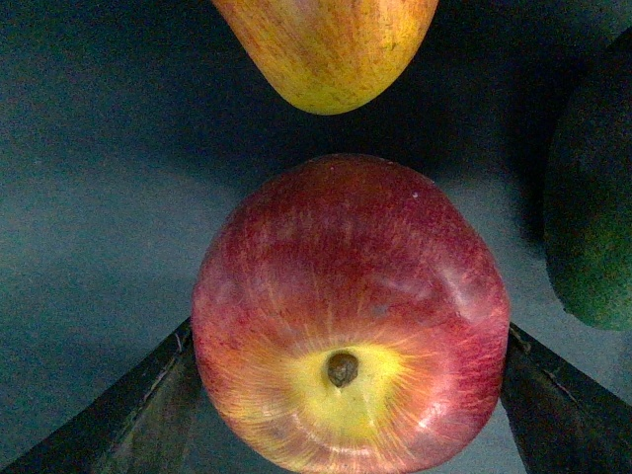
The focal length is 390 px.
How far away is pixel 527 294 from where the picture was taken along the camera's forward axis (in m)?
0.15

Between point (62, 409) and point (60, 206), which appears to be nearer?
point (60, 206)

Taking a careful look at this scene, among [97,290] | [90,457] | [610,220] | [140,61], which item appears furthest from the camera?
[97,290]

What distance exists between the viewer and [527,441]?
0.08 meters

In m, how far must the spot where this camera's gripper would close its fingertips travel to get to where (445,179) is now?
0.07

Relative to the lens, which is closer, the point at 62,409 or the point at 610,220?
the point at 610,220

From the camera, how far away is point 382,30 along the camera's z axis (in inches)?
3.10

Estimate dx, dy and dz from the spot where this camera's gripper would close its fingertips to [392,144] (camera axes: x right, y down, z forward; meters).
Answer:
(0.019, -0.056, 0.036)

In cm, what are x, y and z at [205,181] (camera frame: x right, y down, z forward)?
(-3.9, -2.2, 14.1)

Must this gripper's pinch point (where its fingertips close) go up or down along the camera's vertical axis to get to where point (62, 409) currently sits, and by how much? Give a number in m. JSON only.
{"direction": "down", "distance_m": 0.050}

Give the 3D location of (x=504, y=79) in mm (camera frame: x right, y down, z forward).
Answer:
(63, -54, 131)

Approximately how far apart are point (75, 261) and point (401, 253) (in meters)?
0.13

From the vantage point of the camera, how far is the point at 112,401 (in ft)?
0.23

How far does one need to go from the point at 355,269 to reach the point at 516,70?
4.13 inches

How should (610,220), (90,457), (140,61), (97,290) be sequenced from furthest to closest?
(97,290) → (140,61) → (610,220) → (90,457)

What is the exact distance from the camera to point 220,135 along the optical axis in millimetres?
136

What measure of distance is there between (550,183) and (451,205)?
5.2 centimetres

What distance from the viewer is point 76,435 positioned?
62 millimetres

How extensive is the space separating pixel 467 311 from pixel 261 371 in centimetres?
4.2

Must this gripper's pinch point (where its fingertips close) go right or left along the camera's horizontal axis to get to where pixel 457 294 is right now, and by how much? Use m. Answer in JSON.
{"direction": "right", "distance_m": 0.019}

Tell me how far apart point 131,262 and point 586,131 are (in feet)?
0.50

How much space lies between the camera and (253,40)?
86 millimetres

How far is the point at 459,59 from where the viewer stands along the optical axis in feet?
0.42

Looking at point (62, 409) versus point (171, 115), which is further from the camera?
point (62, 409)

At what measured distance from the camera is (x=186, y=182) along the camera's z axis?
141 mm

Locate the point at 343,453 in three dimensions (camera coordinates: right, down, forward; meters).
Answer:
(0.006, 0.044, 0.080)

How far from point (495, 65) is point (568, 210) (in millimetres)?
55
